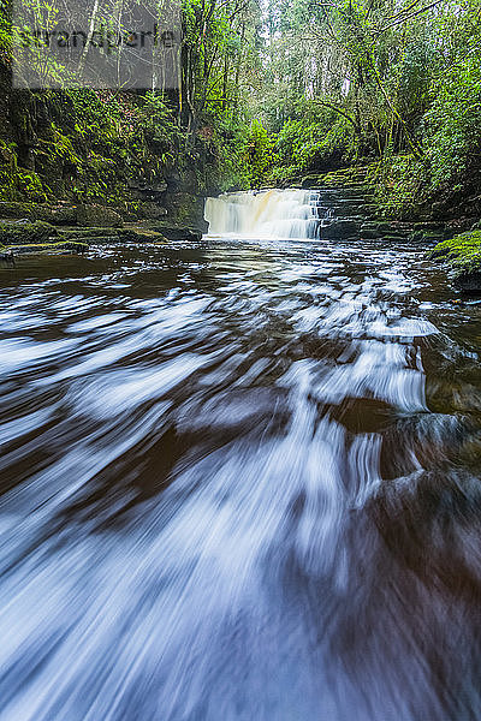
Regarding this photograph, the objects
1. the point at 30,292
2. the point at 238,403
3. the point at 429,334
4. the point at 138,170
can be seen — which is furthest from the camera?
the point at 138,170

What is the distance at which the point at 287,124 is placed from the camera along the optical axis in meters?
22.0

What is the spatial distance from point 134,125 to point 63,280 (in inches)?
420

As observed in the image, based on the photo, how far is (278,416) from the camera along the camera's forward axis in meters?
1.48

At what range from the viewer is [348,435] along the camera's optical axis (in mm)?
1312

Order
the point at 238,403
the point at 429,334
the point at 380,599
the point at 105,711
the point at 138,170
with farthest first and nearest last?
the point at 138,170, the point at 429,334, the point at 238,403, the point at 380,599, the point at 105,711

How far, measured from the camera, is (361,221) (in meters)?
12.0

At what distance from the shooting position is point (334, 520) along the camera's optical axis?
0.92 metres

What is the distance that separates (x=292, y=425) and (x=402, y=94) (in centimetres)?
1583

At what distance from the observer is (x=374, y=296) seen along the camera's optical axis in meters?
3.86

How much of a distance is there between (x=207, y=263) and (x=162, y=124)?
974 cm

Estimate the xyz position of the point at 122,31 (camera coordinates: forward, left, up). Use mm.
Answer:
(12555, 4091, 11360)

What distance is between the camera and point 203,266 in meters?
5.86

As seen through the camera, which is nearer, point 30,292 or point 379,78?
point 30,292

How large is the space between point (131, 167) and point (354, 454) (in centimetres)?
1281

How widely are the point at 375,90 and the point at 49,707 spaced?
18.8 metres

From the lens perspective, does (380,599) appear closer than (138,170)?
Yes

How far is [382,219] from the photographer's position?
11992mm

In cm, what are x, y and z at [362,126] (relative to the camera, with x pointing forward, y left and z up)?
(1697, -570, 1092)

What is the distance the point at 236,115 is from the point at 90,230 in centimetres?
1200

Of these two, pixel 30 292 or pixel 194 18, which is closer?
pixel 30 292

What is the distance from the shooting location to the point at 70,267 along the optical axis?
502 centimetres

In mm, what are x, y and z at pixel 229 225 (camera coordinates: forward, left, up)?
(14922, 469, 5554)
